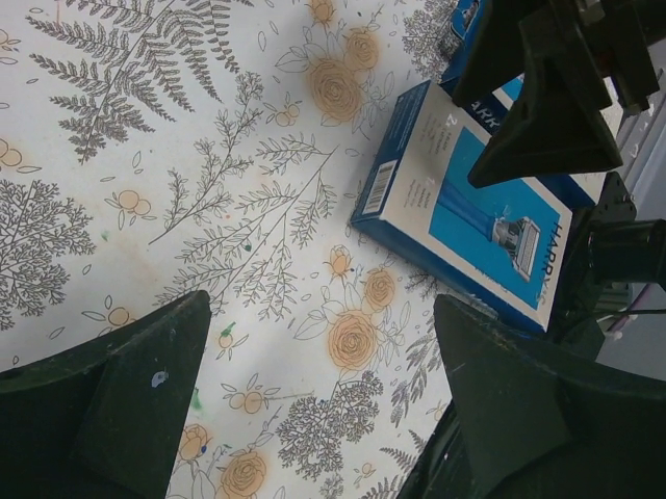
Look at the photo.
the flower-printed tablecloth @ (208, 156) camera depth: 23.4 cm.
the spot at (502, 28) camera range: 23.5 cm.
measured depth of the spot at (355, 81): 28.7 cm.
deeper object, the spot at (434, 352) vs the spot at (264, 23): The spot at (434, 352).
